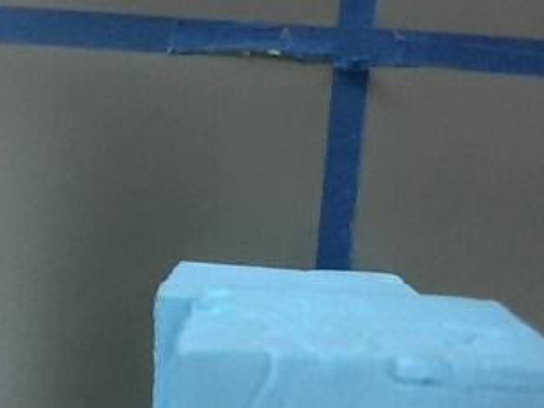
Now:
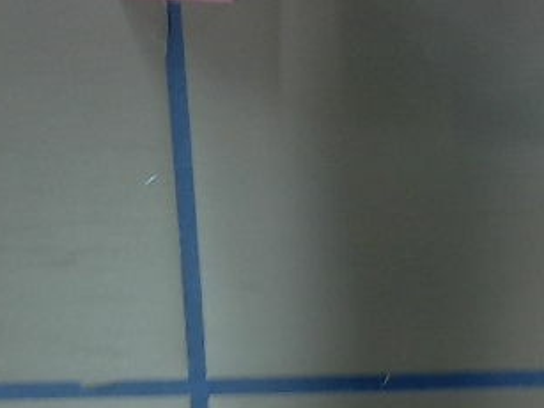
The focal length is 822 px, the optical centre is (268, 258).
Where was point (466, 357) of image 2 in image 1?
out of view
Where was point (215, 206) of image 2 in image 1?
out of view
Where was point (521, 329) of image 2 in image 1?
out of view
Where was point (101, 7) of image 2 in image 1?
out of view
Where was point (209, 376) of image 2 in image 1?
out of view
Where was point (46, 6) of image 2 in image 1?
out of view
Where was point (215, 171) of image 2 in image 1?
out of view
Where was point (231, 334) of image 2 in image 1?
out of view
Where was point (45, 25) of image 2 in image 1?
out of view
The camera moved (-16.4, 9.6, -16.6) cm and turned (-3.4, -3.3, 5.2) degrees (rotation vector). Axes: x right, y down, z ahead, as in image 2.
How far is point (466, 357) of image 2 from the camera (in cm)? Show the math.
Match in image 1: out of view, so can't triangulate
Depth ≈ 43.3 cm
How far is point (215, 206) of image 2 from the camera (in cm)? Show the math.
Match in image 1: out of view, so can't triangulate
Depth ≈ 42.6 cm
